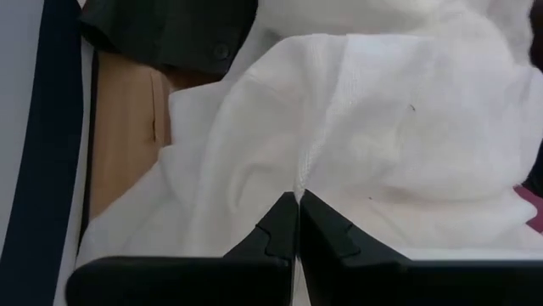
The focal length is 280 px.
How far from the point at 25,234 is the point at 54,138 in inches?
2.98

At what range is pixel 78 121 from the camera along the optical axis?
0.255m

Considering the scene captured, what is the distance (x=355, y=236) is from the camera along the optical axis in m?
0.067

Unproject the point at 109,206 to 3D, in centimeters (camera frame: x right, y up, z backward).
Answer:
(-16.0, -4.9, -26.5)

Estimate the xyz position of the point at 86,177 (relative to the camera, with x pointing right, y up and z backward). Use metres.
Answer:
(-0.181, -0.021, -0.264)

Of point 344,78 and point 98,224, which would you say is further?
point 98,224

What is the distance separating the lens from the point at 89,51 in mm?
298

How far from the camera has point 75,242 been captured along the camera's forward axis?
9.02 inches

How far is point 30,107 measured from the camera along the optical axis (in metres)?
0.186

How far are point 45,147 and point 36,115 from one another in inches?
0.94

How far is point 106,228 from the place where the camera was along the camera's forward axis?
240mm

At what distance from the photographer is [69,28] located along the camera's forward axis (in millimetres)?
259

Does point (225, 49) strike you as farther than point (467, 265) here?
Yes

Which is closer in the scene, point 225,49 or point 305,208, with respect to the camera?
point 305,208

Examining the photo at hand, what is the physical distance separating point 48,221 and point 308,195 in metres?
0.205

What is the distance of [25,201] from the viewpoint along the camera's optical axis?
0.175m
